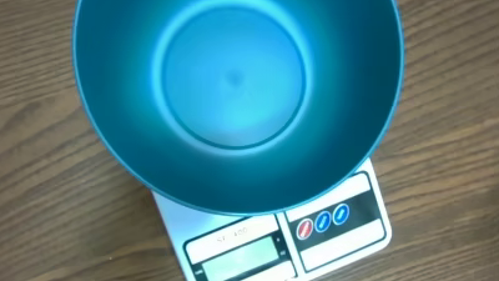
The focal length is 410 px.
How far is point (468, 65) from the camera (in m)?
0.331
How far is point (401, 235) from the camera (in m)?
0.321
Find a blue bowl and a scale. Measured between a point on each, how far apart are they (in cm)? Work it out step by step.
Blue bowl: at (238, 40), depth ≈ 26.5 cm
Scale: at (247, 256), depth ≈ 28.5 cm
Offset in the image plane ≈ 14.5 cm
Depth offset = 28.5 - 26.5 = 2.0 cm
Distance = √(offset in the image plane² + depth offset²) = √(14.5² + 2.0²) = 14.6 cm
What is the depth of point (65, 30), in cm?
28.9
